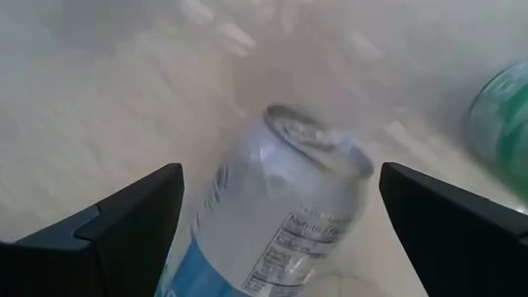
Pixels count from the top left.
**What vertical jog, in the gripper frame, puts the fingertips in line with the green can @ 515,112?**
Up by 1.6 centimeters

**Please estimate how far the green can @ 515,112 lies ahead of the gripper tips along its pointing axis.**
2.0 centimeters

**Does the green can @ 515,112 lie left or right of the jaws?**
Right

